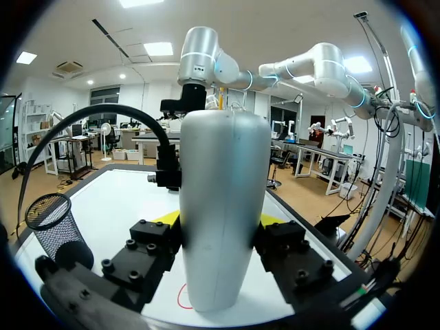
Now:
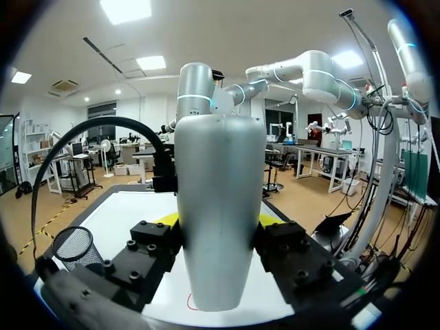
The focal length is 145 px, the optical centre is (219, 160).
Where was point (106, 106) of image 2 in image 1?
[109, 90]
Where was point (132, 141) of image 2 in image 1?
[132, 126]
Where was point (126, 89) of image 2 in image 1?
[131, 74]
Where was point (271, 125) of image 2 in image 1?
[273, 122]
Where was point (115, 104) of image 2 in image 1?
[118, 88]
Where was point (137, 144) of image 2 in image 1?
[137, 130]
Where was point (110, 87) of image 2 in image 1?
[115, 71]
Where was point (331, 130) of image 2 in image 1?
[334, 132]
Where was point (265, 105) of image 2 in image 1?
[271, 102]
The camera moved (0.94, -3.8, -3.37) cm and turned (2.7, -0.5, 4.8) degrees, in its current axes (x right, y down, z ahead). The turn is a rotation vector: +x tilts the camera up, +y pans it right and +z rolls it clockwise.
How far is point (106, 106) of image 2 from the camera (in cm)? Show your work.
Same point in image 1: (109, 90)
Lens distortion: too large to triangulate
Depth ~ 416.2 cm
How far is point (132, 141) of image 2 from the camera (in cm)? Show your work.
Same point in image 1: (132, 126)
Lens distortion: too large to triangulate
Depth ~ 395.2 cm
